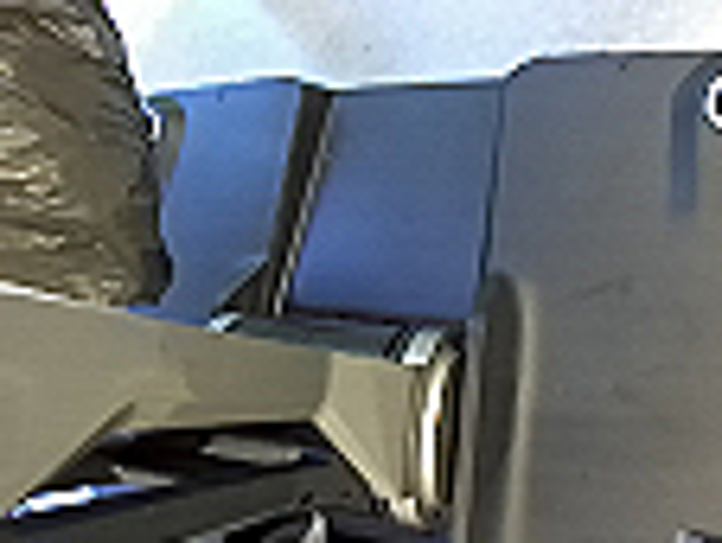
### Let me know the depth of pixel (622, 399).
36.2 centimetres

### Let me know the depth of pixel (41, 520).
16.9 centimetres

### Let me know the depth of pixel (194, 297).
53.2 centimetres

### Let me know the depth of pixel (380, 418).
30.4 centimetres

